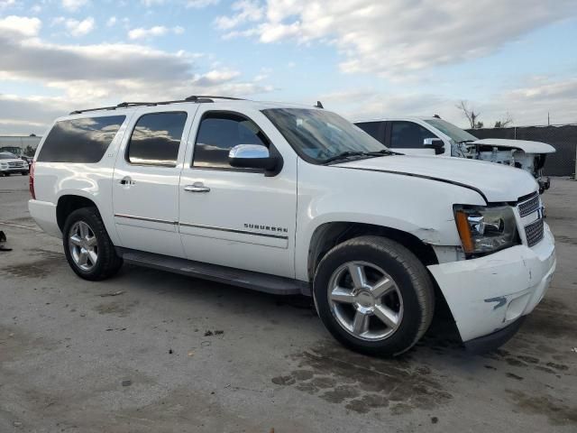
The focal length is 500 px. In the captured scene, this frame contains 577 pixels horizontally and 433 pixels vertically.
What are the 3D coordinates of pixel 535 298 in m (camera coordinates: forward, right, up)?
(3.20, 1.59, -0.53)

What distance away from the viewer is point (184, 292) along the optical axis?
16.4 feet

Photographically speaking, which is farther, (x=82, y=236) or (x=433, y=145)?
(x=433, y=145)

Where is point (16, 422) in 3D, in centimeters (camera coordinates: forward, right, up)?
(271, -148, -112)

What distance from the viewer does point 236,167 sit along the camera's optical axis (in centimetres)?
388

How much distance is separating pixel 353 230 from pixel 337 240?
172mm

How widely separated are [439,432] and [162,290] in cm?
330

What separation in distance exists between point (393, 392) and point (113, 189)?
10.9 feet

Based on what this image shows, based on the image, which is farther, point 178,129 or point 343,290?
point 178,129

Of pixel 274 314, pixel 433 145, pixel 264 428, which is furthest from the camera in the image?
pixel 433 145

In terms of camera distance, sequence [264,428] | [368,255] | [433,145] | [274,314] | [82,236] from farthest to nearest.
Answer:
[433,145] > [82,236] > [274,314] > [368,255] > [264,428]

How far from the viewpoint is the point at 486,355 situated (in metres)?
3.45

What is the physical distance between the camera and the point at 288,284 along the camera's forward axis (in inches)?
151

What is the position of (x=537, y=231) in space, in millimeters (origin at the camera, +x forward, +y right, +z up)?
(3514, 1764, -105)

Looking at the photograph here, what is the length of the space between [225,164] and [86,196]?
192 centimetres

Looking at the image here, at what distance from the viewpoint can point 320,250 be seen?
3752 millimetres

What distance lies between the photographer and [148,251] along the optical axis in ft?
15.8

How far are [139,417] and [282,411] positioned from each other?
2.60 ft

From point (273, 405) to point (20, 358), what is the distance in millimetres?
1944

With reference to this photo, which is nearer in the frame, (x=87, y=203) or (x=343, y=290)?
(x=343, y=290)

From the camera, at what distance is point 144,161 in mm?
4684

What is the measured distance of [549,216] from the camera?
9.30m

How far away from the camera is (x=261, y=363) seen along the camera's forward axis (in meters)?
3.39
